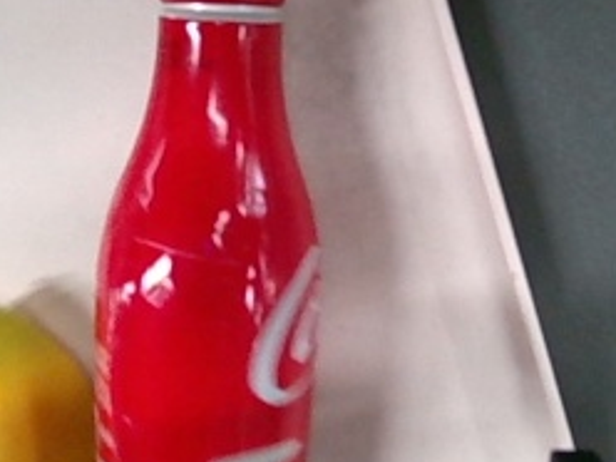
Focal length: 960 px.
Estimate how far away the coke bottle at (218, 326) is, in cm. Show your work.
Actual size ~ 4.6 cm
Opposite edges: (95, 319), (315, 333)
Size in pixels = sqrt((315 - 95)**2 + (333 - 319)**2) = 220 px
Distance from the camera = focal length * actual size / size in pixels = 960 * 4.6 / 220 = 20.1 cm
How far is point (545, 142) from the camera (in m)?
0.214
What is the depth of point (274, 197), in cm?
19.5
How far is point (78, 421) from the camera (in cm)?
22.5
